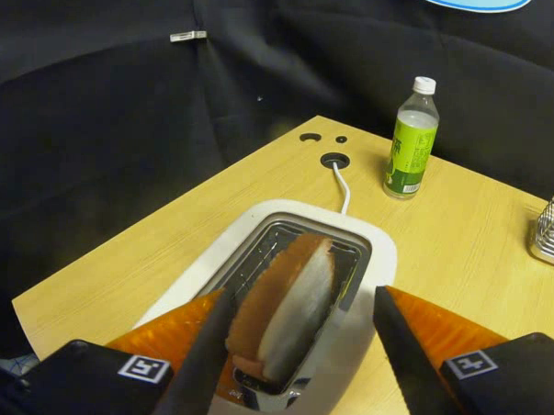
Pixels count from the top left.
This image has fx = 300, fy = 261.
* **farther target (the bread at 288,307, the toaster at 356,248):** The toaster.
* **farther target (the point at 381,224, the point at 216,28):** The point at 216,28.
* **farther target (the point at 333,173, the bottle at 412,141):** The point at 333,173.
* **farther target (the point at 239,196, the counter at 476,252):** The point at 239,196.
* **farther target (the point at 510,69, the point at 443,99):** The point at 443,99.
